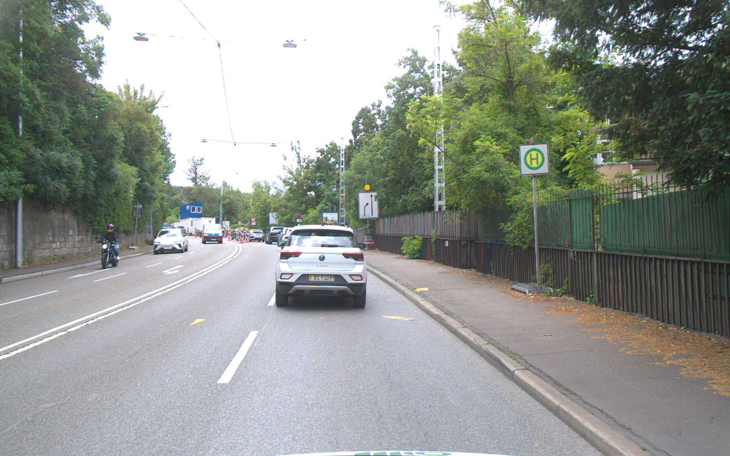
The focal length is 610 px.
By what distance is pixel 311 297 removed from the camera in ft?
36.9

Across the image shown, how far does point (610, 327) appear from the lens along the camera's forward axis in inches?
334

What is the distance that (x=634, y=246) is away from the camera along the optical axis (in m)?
9.53

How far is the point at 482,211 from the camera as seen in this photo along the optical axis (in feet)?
57.8

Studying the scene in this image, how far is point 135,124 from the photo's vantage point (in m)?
46.0

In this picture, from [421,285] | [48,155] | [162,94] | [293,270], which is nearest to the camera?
[293,270]

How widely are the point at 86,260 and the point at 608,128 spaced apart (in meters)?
26.9

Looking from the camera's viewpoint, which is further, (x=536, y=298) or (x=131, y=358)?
(x=536, y=298)

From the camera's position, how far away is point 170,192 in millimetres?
59358

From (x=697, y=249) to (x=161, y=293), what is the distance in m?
11.2

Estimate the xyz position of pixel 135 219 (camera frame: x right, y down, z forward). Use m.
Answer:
(-16.68, -0.30, 43.49)

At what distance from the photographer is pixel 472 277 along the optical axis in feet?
55.4

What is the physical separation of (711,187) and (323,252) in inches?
256

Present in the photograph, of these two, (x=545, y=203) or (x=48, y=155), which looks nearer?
(x=545, y=203)

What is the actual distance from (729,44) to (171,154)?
193 feet

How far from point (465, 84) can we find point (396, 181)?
20.4m

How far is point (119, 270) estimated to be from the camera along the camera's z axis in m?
23.7

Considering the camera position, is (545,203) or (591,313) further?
(545,203)

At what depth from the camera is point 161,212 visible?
57756 millimetres

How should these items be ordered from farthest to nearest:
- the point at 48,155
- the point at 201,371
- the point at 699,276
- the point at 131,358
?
the point at 48,155 > the point at 699,276 > the point at 131,358 > the point at 201,371

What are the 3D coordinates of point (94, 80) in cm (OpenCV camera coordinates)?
(-1169, -578, 2594)

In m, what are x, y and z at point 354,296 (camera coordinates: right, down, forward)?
(-0.30, 1.27, 11.31)

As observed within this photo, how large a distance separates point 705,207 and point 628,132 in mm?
1449
